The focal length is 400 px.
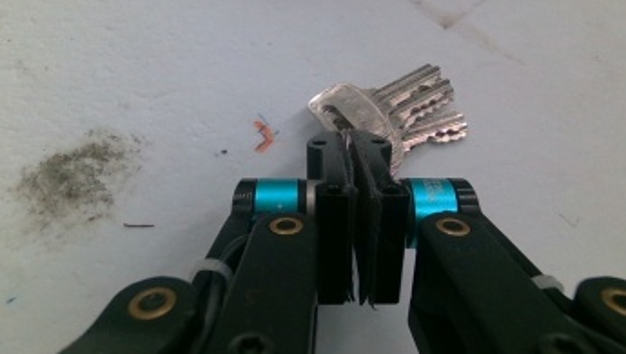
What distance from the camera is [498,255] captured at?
66mm

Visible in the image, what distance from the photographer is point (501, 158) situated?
13.6cm

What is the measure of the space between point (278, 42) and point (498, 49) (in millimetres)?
89

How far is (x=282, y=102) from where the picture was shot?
0.432 ft

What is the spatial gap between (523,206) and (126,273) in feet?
0.400

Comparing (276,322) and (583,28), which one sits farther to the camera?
(583,28)

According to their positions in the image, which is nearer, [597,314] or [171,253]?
[597,314]

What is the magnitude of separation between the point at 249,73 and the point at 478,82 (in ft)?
0.283

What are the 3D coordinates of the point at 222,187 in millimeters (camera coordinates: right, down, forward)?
(-27, 3, 117)

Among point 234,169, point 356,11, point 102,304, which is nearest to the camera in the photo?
point 102,304

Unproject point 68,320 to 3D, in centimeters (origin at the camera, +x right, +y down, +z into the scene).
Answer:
(-6.0, 3.5, 9.7)

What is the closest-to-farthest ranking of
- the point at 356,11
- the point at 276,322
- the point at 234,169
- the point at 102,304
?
the point at 276,322, the point at 102,304, the point at 234,169, the point at 356,11

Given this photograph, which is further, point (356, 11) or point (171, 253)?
point (356, 11)

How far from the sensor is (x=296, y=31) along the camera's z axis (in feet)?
0.478

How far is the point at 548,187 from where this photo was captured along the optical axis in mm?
134

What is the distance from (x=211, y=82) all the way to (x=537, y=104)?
12.1cm

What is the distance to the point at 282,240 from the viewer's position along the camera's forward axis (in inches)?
2.70

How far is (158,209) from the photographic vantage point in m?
0.111

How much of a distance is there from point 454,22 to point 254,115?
0.095 m

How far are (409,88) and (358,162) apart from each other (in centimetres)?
6.2

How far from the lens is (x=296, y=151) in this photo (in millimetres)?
125

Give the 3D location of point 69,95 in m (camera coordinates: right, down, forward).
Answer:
(-0.076, -0.026, 0.121)

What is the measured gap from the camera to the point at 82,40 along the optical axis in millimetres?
130
